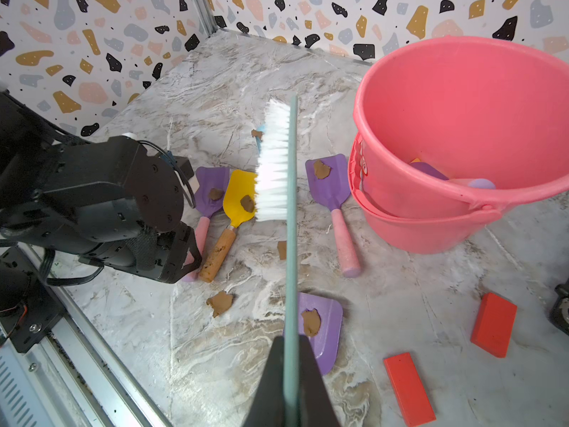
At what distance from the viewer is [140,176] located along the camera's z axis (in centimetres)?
17.3

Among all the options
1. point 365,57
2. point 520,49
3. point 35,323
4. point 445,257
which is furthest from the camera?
point 365,57

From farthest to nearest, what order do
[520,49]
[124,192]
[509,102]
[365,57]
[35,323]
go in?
[365,57] > [35,323] > [509,102] > [520,49] > [124,192]

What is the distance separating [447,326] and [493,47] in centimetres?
30.3

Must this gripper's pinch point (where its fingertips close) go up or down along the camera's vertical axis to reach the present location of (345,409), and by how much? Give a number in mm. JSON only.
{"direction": "down", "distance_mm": 157}

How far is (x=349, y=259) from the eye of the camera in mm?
316

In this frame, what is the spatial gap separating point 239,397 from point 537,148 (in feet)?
1.383

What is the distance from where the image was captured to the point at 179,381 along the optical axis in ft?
1.030

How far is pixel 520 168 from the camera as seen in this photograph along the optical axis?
257mm

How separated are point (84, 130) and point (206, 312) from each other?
0.618 meters

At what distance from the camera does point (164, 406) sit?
0.995ft

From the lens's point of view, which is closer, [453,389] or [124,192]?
[124,192]

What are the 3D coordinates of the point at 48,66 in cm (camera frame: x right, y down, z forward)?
(-53.2, -30.9, 55.5)

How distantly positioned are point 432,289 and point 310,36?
0.637 metres

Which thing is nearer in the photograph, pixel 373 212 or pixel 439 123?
pixel 373 212

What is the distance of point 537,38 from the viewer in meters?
0.398

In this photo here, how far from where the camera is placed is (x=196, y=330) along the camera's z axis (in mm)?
340

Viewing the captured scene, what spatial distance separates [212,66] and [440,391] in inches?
30.80

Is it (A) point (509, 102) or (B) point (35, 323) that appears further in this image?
(B) point (35, 323)

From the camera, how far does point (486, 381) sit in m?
0.260

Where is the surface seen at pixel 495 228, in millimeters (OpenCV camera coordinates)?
(304, 20, 335)

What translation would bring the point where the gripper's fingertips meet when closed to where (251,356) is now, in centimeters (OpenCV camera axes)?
(-4.5, 12.2, 21.7)

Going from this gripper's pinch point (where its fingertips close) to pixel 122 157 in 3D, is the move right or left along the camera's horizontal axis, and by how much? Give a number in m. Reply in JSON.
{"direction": "left", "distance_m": 0.112}

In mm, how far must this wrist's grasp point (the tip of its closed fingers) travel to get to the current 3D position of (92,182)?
153

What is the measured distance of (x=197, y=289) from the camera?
36.7cm

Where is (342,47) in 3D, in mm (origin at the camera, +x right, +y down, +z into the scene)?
(149, -395, 606)

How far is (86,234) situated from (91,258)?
68mm
